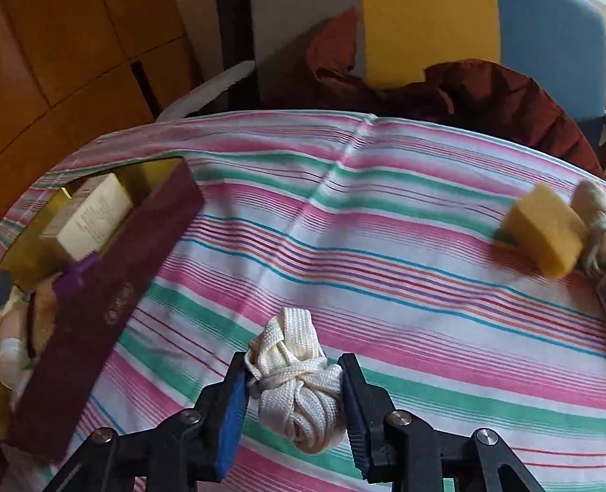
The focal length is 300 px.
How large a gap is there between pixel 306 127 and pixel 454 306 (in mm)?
273

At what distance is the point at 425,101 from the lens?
49.1cm

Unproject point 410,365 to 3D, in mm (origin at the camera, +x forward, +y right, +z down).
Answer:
(142, 58, 62)

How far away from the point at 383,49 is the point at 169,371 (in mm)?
883

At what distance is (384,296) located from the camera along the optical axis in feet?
0.569

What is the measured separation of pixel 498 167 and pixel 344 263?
21.0cm

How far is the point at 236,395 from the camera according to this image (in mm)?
89

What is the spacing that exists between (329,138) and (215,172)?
129 mm

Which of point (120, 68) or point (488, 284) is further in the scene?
point (120, 68)

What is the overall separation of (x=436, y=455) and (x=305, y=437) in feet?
0.162

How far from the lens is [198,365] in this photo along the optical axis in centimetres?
15.9

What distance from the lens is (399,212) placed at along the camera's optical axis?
22.2cm

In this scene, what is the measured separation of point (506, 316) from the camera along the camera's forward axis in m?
0.151

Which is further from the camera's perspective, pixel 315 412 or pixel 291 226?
pixel 291 226

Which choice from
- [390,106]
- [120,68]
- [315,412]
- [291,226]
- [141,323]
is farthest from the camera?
[120,68]

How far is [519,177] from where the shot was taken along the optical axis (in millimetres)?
241

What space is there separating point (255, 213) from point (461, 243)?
16.1 centimetres

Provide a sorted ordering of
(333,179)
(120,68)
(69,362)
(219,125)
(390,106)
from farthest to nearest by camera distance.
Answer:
(120,68)
(390,106)
(219,125)
(333,179)
(69,362)

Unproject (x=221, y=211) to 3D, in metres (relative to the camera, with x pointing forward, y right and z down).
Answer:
(0.256, -0.072, -0.032)

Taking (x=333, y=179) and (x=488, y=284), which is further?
(x=333, y=179)

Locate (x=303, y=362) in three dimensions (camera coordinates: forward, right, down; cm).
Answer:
(10.0, 0.1, 4.2)

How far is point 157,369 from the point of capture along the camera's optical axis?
159 millimetres

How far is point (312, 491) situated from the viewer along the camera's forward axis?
10.3 cm
